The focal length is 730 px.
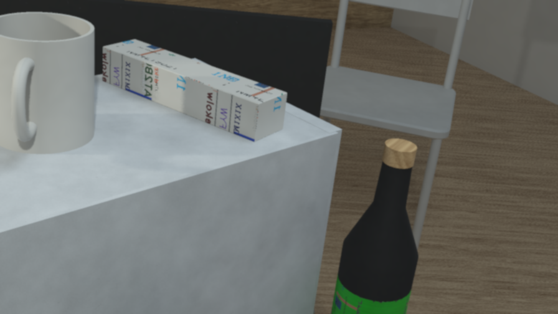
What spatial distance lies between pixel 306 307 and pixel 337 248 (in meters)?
1.542

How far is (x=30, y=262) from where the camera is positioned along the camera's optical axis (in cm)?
50.3

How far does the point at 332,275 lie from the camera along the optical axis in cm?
216.0

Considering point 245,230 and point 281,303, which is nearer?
point 245,230

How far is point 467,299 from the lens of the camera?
2.125 m

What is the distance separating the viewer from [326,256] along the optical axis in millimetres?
2252

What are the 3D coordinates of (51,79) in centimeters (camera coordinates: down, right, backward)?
(-5.9, -17.4, -56.0)

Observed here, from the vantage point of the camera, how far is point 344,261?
72.3cm

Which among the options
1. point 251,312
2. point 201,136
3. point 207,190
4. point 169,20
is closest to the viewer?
point 207,190

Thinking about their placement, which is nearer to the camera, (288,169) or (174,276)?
(174,276)

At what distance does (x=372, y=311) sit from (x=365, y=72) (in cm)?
179.7

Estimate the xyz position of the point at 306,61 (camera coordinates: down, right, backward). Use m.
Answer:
(-0.138, 0.040, -1.056)

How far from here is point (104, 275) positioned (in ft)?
1.819

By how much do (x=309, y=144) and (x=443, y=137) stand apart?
4.797ft

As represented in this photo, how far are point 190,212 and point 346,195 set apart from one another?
6.765 feet

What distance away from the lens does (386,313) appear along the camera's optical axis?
28.35 inches

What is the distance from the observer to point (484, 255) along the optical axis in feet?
7.742
